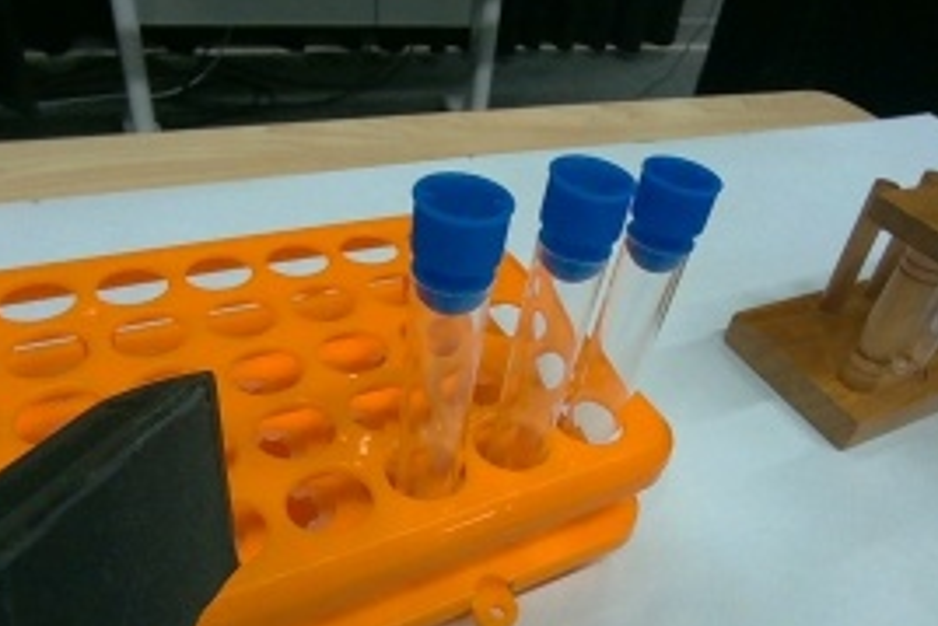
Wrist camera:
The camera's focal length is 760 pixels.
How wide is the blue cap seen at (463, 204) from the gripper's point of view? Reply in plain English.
A gripper closing on the blue cap seen at (463, 204) needs an opening of about 0.6 inches.

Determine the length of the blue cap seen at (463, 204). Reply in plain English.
From one end to the other, the blue cap seen at (463, 204) is roughly 0.9 inches.

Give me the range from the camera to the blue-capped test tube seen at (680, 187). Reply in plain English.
From the lens, the blue-capped test tube seen at (680, 187) is about 5.8 inches away.

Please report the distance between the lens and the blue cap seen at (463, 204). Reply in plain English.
Relative to the camera, the blue cap seen at (463, 204) sits at a depth of 4.9 inches.

